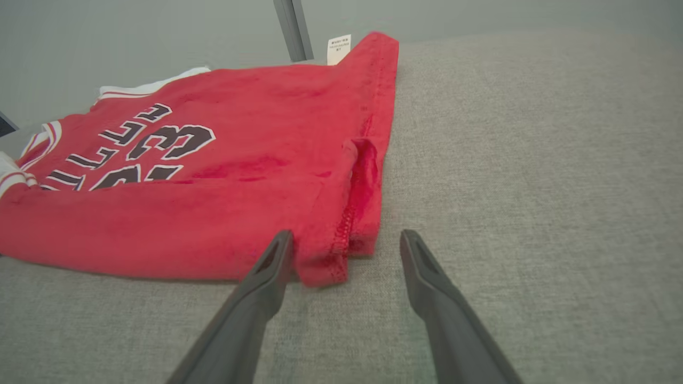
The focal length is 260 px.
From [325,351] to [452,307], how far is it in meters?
0.059

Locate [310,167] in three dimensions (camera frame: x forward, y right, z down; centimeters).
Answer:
(16.2, -1.9, -2.8)

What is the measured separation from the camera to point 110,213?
157 mm

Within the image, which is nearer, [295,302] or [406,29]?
[295,302]

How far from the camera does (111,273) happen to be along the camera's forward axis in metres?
0.144

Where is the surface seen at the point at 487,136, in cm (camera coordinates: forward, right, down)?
(16.7, 9.4, -4.9)

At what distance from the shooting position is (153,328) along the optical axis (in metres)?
0.123

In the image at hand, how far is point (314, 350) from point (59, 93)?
43.80 inches

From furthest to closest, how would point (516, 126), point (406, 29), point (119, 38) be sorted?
point (119, 38)
point (406, 29)
point (516, 126)

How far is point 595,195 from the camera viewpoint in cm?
13.0

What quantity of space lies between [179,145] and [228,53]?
565 millimetres

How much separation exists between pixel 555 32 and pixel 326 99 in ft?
0.928

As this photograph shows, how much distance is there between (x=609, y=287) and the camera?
10.3cm

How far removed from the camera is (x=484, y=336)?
0.063 metres

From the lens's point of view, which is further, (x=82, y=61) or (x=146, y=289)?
(x=82, y=61)

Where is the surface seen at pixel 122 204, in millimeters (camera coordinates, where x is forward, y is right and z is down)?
(159, -134, -5)

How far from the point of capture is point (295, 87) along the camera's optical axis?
233 mm

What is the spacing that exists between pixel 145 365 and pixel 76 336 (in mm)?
50

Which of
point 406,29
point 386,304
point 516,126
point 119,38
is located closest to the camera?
point 386,304

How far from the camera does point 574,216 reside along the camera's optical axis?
0.124m

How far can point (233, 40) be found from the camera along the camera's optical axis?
0.611m

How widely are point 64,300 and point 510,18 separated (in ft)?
2.530
